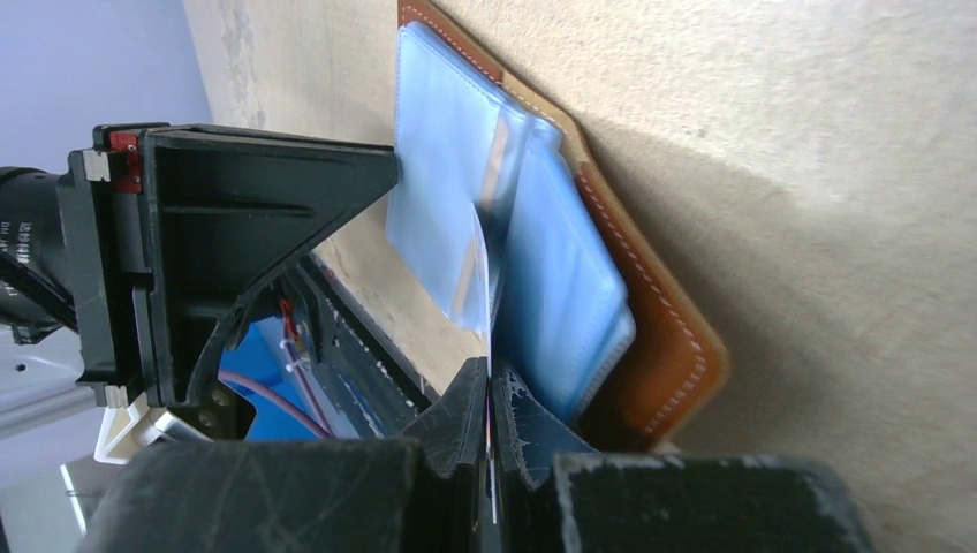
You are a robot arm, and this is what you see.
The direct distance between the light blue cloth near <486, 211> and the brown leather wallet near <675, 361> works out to 7.1 cm.
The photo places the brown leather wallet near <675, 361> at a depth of 10.9 cm.
